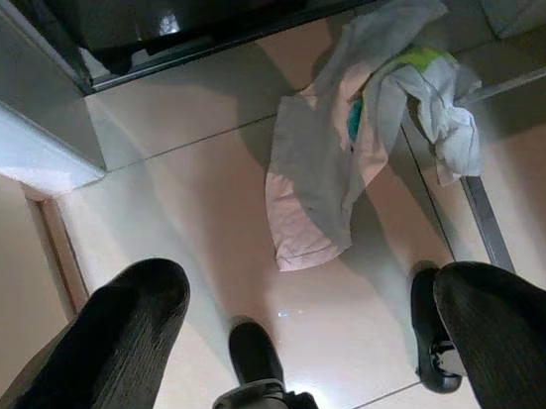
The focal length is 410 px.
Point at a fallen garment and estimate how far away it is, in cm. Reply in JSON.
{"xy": [329, 149], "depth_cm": 62.6}
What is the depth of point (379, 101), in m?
0.614
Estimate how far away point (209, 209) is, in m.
0.635
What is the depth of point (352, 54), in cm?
61.7
